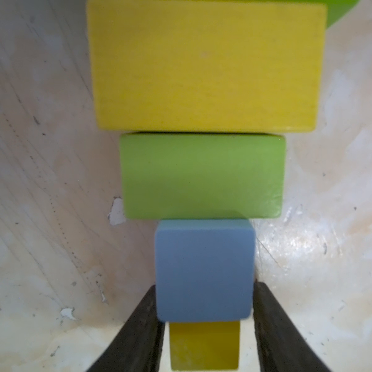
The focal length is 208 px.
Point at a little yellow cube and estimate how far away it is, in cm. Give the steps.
Location: (205, 344)
Edge pixels: (169, 347), (239, 345)
Apparent size = sqrt((239 - 169)^2 + (347 - 345)^2) = 70 px
Real size ≈ 2.5 cm
Distance = focal length * real size / apparent size = 208 * 2.5 / 70 = 7.4 cm
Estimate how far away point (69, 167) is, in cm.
8.4
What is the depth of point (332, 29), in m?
0.078
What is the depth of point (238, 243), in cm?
6.2
